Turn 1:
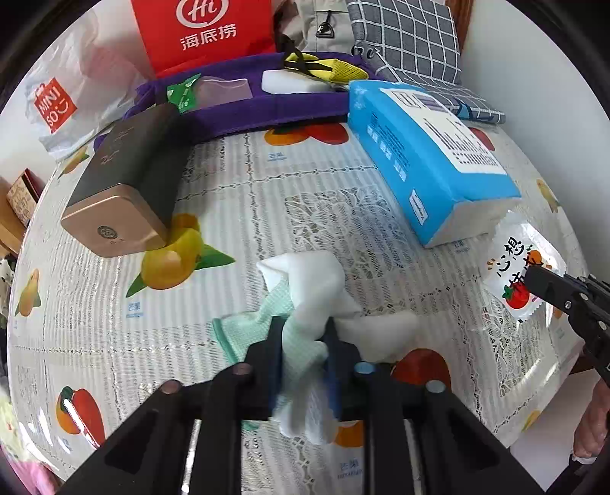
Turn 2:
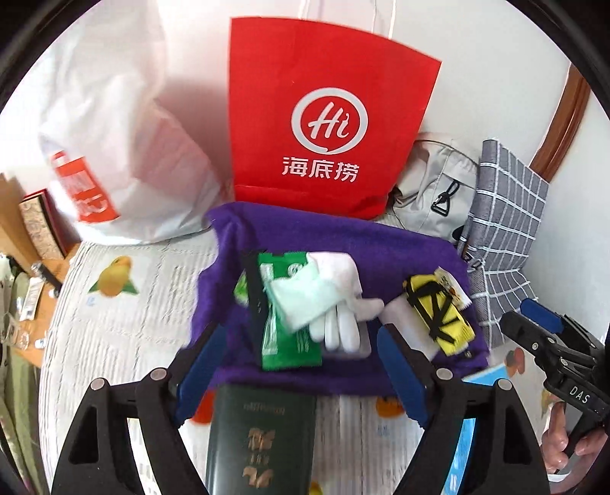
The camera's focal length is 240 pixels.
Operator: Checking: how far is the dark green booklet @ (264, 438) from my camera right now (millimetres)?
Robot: 133
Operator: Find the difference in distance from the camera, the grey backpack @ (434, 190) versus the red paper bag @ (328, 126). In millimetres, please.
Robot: 90
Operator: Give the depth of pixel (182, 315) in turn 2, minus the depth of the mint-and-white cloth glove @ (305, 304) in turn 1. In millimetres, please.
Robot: 126
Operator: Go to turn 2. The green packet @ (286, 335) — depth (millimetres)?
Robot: 210
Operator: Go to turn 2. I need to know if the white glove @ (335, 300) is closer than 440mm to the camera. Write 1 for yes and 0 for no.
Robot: 1
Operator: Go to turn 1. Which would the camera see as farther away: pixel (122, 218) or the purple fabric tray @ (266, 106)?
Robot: purple fabric tray @ (266, 106)
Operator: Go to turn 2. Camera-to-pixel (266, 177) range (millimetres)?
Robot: 287
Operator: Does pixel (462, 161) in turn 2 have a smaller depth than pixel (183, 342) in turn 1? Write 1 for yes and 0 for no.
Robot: 0
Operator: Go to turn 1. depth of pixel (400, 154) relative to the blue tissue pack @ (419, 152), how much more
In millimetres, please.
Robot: 21
